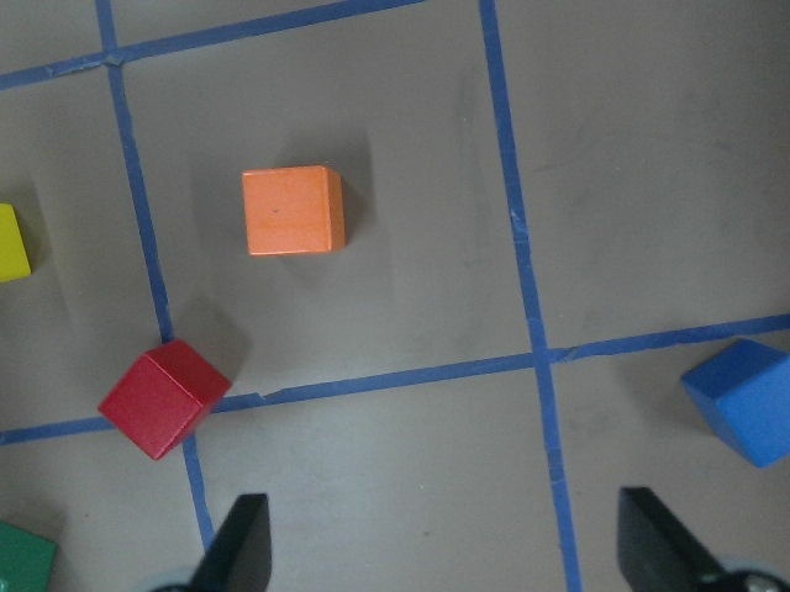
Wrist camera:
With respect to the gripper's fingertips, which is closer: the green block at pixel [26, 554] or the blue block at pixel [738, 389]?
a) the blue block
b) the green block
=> a
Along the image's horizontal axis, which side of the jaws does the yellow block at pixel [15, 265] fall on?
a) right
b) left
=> b
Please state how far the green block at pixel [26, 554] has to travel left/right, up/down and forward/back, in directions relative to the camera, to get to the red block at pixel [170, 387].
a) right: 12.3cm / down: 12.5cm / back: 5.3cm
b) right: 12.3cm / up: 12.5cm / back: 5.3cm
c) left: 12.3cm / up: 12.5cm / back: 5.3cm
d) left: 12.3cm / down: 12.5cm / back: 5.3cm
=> b
